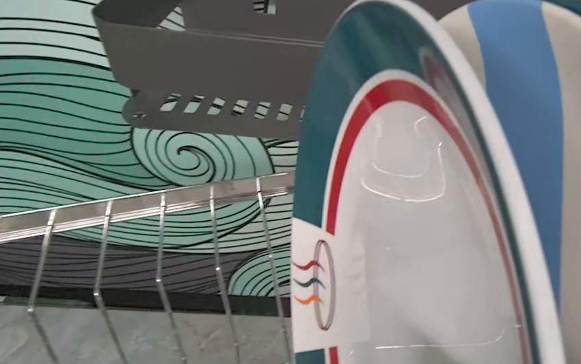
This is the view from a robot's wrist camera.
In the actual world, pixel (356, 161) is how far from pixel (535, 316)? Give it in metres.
about 0.120m

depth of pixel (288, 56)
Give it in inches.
about 10.2in

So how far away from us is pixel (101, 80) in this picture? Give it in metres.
about 0.499m

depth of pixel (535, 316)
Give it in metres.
about 0.057m

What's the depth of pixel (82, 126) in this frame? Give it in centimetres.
about 53.8cm

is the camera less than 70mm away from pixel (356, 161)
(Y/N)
N

